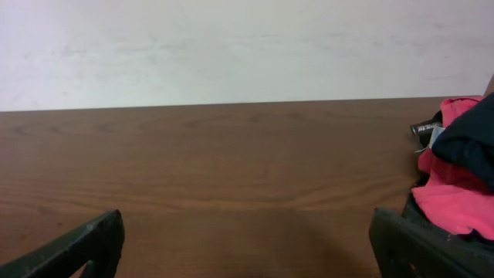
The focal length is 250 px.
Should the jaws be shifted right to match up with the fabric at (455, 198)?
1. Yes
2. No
1. Yes
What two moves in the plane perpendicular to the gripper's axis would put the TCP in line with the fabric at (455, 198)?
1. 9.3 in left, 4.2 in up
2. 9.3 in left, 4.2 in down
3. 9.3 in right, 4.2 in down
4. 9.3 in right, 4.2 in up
3. 9.3 in right, 4.2 in down
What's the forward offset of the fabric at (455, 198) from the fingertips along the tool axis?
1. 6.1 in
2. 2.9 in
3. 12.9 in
1. 6.1 in
